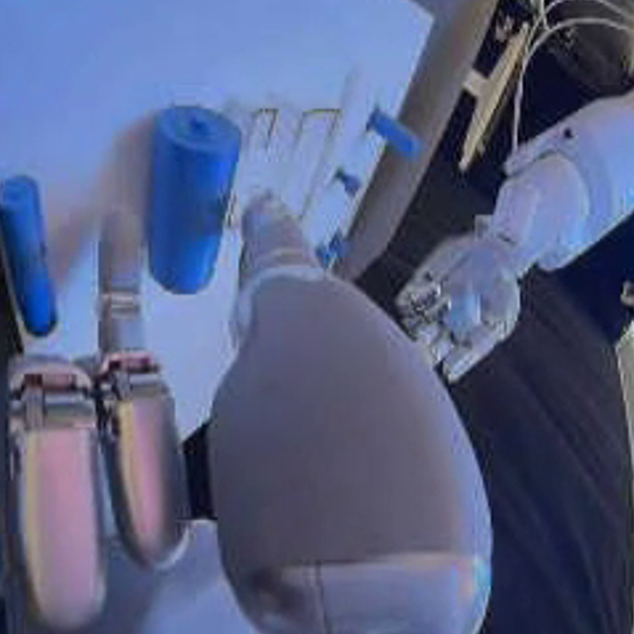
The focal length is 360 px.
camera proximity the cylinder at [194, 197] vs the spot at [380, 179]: the cylinder at [194, 197]
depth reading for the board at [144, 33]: 0.09 m
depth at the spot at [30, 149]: 0.08 m
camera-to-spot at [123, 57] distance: 0.09 m
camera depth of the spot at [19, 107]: 0.07 m
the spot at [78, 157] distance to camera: 0.10 m
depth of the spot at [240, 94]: 0.15 m
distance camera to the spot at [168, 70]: 0.11 m
